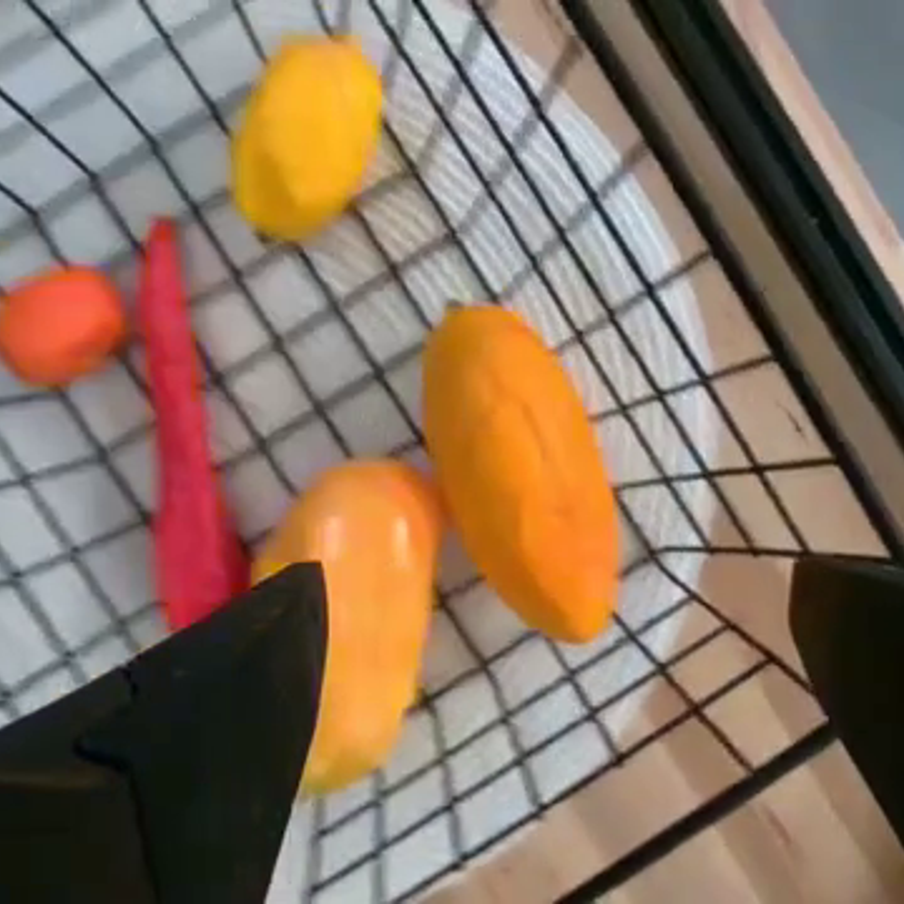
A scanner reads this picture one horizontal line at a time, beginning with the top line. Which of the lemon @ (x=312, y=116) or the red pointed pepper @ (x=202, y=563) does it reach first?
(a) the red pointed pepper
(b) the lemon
b
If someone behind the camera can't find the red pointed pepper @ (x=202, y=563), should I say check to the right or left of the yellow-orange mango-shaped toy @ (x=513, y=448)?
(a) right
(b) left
b
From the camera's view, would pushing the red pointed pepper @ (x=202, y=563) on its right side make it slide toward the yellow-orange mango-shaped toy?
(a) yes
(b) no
b
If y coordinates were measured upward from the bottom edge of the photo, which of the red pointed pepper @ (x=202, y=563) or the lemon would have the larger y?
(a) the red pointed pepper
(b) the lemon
b
